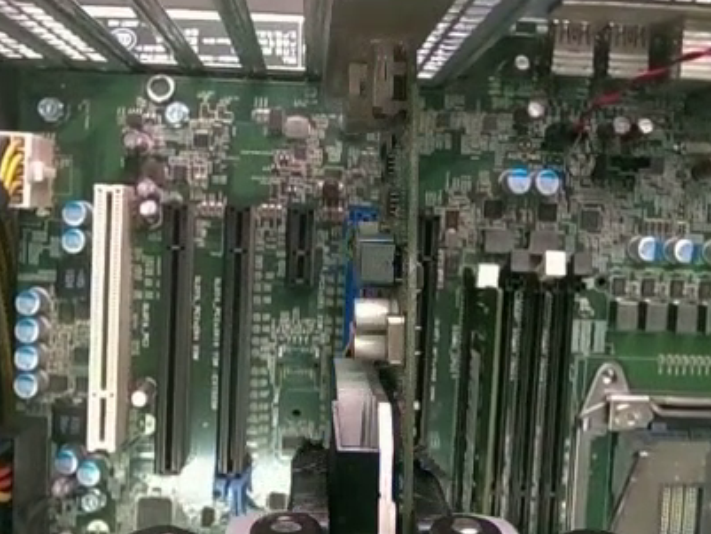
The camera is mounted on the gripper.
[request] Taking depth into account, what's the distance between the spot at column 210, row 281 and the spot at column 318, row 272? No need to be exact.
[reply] approx 4 centimeters
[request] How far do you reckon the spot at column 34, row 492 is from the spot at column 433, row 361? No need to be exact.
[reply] Around 14 centimeters.
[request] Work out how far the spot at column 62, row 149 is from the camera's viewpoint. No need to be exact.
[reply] About 23 centimeters from the camera.
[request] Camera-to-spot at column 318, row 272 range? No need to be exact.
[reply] That's 24 centimeters.
